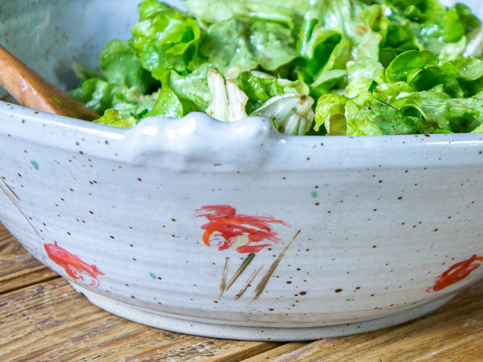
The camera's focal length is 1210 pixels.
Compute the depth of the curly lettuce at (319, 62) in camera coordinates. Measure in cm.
63.4 cm
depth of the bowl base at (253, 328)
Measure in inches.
20.7 in
